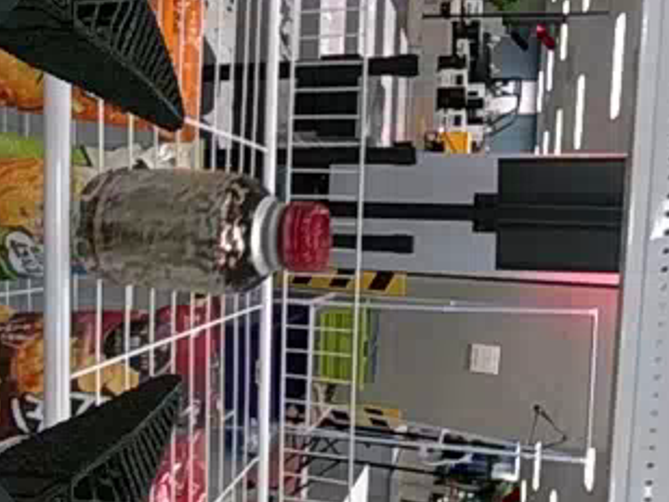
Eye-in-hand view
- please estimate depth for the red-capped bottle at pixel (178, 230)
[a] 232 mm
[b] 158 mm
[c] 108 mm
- a
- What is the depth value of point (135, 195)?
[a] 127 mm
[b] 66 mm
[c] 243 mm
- c
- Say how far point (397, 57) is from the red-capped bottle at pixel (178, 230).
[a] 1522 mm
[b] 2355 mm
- a
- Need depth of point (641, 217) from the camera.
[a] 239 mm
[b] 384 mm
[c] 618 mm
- b
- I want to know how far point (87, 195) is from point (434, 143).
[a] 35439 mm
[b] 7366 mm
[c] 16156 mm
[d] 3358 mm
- b
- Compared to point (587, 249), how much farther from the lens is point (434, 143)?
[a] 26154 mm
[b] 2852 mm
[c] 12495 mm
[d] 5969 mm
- d
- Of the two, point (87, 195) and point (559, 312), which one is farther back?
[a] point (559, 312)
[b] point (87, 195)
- a
